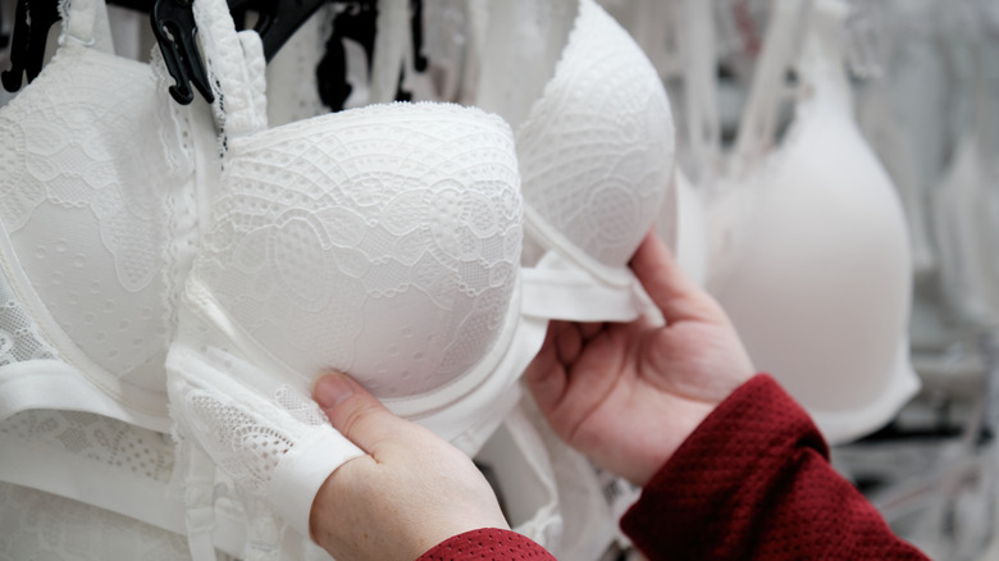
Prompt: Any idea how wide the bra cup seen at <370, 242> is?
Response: 165 mm

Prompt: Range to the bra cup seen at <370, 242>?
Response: 640 mm

